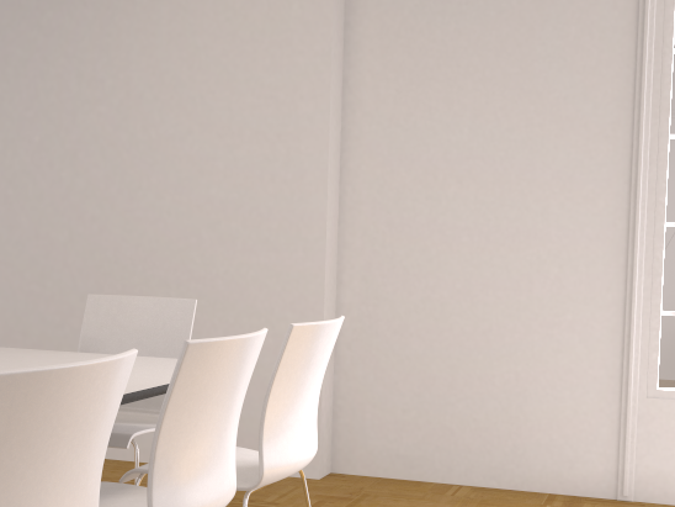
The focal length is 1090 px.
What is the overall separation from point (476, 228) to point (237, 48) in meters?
1.48

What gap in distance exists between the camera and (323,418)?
5376mm

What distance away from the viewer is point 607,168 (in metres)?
5.10

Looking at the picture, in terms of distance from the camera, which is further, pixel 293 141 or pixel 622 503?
pixel 293 141

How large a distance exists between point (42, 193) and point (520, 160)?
251cm

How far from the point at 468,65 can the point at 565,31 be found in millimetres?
482

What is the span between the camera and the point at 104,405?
2074 mm

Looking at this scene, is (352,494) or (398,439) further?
(398,439)

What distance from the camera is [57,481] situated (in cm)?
199

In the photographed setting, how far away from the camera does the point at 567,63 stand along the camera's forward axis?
517 cm

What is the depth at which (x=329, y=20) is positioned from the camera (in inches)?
210

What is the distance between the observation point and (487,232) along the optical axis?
5274 millimetres

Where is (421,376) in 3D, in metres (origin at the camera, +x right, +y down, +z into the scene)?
(0.42, 0.61, 5.37)

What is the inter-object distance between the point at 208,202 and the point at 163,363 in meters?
1.85

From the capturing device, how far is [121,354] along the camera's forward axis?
6.79 feet

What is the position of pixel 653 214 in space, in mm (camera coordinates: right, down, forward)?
(1458, -181, 5036)

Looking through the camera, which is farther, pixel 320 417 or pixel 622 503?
pixel 320 417

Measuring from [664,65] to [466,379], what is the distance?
1.73 meters

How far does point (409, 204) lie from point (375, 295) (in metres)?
0.48

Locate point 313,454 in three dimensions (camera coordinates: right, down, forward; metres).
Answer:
(-0.08, 0.63, 3.40)

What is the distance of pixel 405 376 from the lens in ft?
17.7
